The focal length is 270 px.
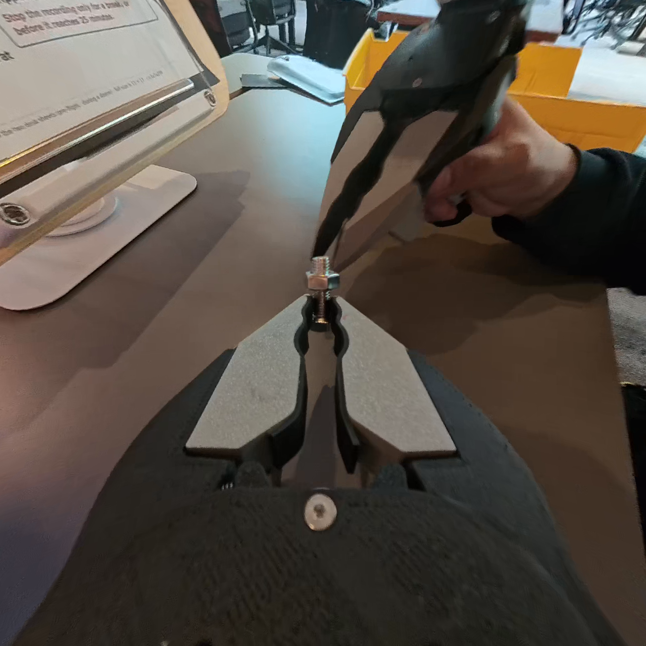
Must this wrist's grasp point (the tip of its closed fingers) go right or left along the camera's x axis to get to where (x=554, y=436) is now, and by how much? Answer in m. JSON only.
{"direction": "right", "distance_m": 0.151}

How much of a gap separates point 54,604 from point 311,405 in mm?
145

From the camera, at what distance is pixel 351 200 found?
17.3cm

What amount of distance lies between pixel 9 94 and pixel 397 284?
0.281m

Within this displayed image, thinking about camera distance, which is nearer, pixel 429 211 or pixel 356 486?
pixel 356 486

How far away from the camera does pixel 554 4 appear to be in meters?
1.423

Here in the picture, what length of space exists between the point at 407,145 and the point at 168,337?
208mm

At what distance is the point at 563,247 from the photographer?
0.228 metres

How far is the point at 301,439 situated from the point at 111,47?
30.2 cm

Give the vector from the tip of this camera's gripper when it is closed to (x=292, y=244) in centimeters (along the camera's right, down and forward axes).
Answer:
(-3.0, -6.5, 12.2)

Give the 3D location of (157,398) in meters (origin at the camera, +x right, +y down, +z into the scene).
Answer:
(-0.112, 0.051, 0.183)

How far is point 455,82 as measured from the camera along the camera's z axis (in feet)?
0.461

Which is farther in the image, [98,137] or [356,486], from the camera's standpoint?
[98,137]

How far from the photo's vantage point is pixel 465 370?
0.200 m

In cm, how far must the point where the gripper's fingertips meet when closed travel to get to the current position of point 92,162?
16.9

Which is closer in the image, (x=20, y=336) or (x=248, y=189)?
(x=20, y=336)

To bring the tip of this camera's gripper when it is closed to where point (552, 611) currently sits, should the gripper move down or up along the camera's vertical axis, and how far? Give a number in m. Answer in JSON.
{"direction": "down", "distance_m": 0.057}

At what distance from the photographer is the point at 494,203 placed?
0.215 meters

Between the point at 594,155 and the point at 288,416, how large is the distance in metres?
0.300

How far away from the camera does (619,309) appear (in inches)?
47.46

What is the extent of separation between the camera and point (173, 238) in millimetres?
275

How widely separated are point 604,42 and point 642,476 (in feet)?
21.482

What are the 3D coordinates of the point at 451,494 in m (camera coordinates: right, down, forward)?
(0.026, 0.035, 0.056)

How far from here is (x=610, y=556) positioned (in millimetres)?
142

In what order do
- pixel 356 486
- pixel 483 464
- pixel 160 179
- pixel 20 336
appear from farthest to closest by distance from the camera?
pixel 160 179 → pixel 20 336 → pixel 356 486 → pixel 483 464

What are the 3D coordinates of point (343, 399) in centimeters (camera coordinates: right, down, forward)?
(0.6, 2.2, 7.7)

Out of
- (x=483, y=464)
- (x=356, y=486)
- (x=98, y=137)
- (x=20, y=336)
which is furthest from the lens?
(x=20, y=336)
